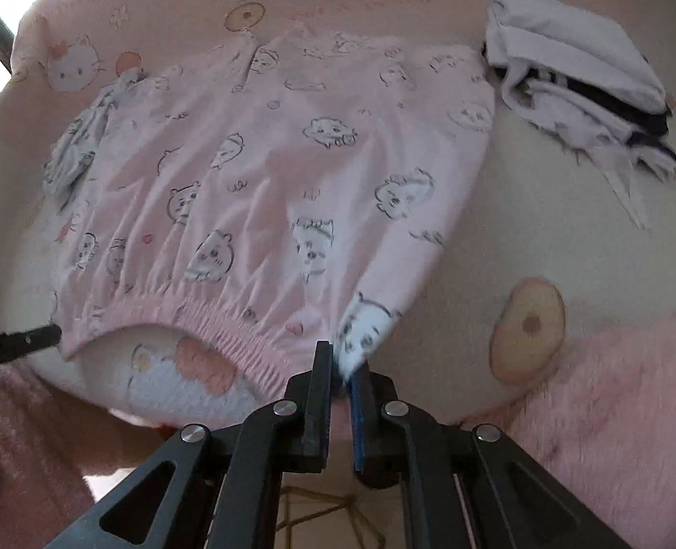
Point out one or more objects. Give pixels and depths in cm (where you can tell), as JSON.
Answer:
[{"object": "Hello Kitty sheet", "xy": [555, 249], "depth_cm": 20.0}, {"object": "folded black-and-white garment", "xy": [580, 90]}]

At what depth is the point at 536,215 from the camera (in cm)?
21.3

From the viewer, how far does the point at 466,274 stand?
212 mm

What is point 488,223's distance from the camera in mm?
220

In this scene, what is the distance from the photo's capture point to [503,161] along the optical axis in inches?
9.25

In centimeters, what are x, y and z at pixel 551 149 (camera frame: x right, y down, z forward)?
(22.0, -13.0, 22.9)

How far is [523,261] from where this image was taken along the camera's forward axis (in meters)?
0.20

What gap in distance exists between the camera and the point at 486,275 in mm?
208

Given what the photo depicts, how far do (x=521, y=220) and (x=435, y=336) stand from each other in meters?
0.12

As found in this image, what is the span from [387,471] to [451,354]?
0.15 m

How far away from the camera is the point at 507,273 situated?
0.20 metres

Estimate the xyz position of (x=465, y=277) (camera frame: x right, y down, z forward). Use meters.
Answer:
(0.096, 0.002, 0.211)

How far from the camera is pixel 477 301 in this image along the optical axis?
20.3 cm

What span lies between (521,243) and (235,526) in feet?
0.82
